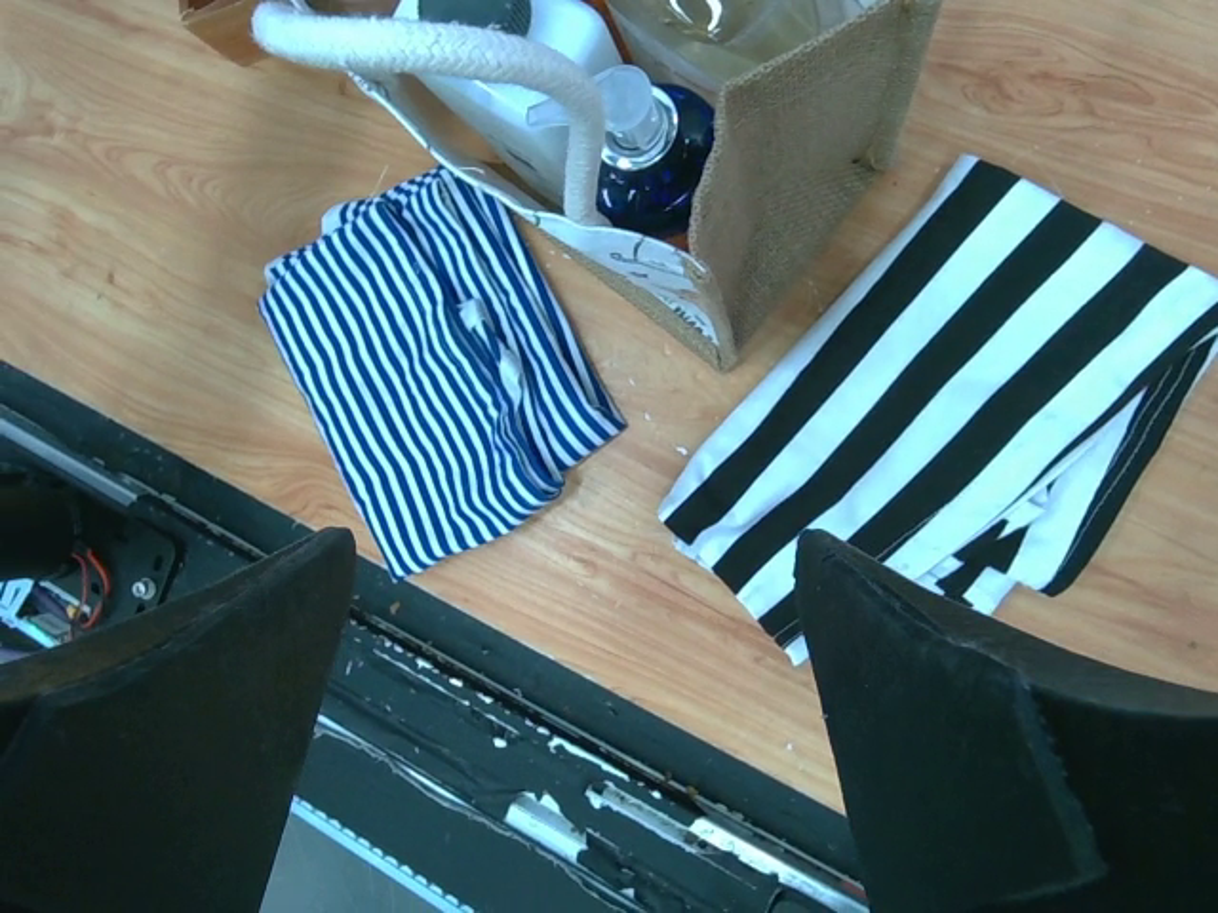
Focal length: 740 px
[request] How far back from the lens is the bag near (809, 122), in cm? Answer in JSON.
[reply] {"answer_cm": 28.3}
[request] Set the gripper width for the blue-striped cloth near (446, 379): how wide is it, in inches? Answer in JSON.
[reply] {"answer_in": 6.2}
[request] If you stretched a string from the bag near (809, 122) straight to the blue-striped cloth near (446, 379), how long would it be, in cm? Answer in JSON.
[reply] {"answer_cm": 22.9}
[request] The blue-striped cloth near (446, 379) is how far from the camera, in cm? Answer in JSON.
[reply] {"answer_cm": 41.4}
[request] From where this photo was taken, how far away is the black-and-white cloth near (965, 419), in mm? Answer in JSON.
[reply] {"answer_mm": 341}
